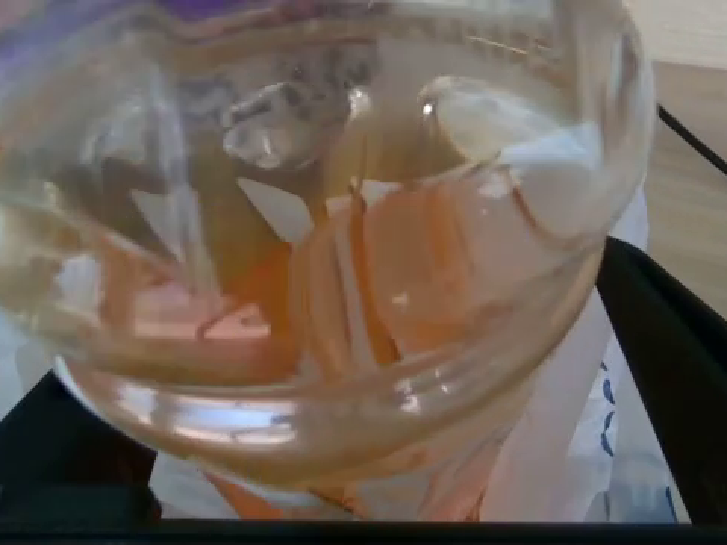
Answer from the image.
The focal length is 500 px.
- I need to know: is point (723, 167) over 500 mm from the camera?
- no
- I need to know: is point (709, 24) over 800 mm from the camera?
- no
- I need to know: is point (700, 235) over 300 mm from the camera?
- no
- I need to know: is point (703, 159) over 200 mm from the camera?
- yes
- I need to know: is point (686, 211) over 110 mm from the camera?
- yes
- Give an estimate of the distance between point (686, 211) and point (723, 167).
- 3.3 cm
